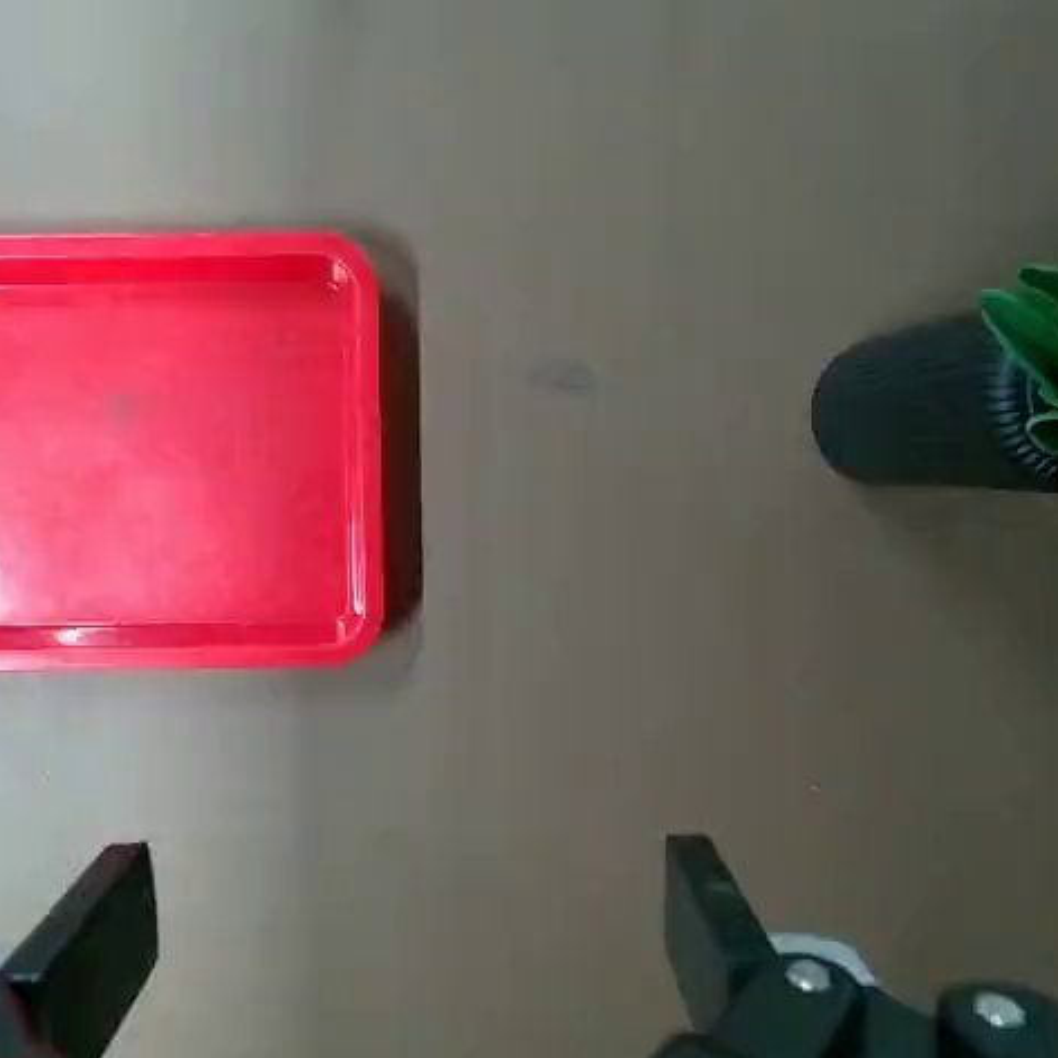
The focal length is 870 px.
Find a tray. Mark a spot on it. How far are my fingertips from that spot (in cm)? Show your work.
Where the fingertips would meet: pixel (417, 846), depth ≈ 15.6 cm
Tray: pixel (117, 449), depth ≈ 55.6 cm
Forward = object depth - fingertip depth = 55.6 - 15.6 = 40.0 cm
Right of the fingertips ≈ -21.4 cm
Down from the fingertips ≈ -11.4 cm
Straight-line distance = √(forward² + right² + down²) = √(40.0² + (-21.4)² + (-11.4)²) = 46.8 cm
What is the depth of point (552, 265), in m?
0.552
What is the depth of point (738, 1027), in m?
0.087
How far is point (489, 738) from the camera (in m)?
0.579
